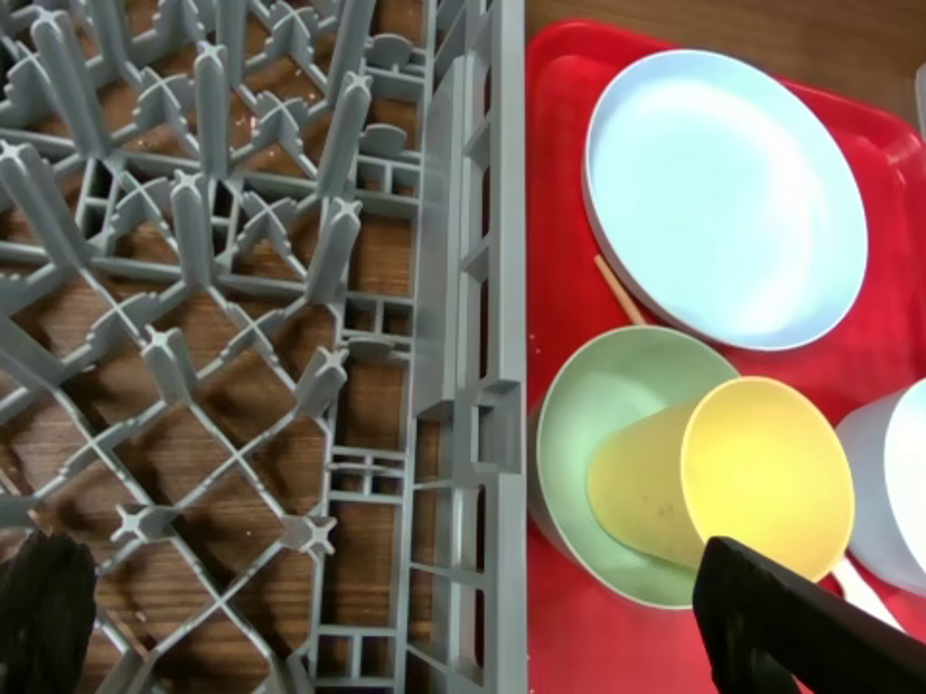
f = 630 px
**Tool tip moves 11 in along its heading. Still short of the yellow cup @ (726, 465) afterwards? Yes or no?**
No.

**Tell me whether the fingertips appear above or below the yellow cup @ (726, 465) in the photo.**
Below.

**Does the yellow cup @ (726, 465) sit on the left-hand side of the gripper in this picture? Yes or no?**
No.

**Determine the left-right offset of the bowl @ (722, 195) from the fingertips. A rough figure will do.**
Right: 19 cm.

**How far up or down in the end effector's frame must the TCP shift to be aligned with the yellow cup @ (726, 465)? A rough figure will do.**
Down: 9 cm.

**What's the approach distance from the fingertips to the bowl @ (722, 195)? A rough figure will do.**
Approx. 30 cm.

